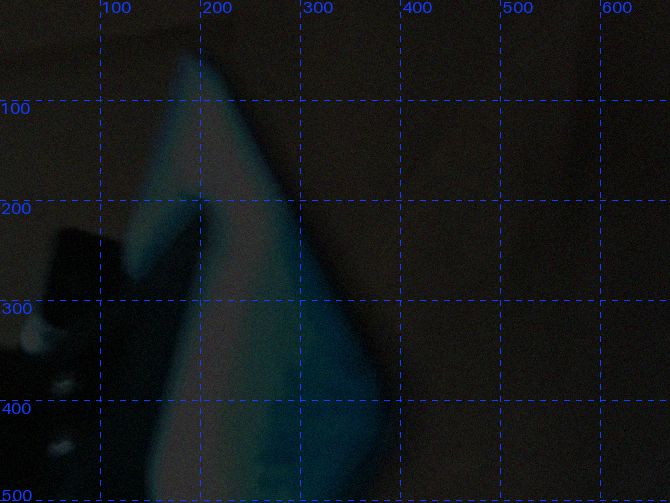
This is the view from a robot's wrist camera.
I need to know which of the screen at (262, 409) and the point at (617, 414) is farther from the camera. point at (617, 414)
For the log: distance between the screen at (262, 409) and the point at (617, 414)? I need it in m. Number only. 0.211
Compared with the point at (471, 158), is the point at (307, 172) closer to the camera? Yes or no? no
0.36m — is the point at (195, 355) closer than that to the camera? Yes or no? yes
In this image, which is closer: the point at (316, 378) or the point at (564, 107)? point at (316, 378)
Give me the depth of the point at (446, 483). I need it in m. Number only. 0.514
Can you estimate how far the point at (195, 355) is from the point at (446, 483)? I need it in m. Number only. 0.398
